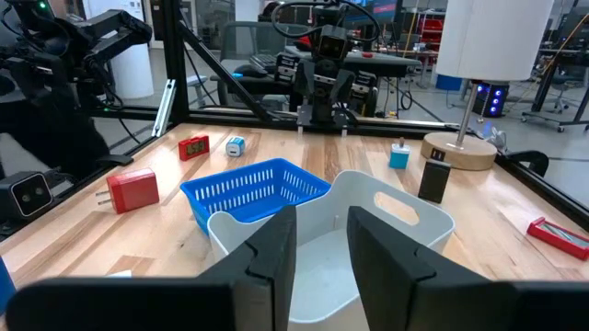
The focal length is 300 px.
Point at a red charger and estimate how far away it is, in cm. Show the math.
Pixel: (133, 192)
Edge pixels: (123, 174), (131, 209)
Apparent size = sqrt((131 - 123)^2 + (209 - 174)^2) = 36 px
Real size ≈ 4.9 cm
Distance = focal length * real size / apparent size = 300 * 4.9 / 36 = 40.8 cm
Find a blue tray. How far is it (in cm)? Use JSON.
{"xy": [250, 191], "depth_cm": 42.0}
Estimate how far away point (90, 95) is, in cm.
76.5
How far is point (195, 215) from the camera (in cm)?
35.8
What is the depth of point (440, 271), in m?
0.061
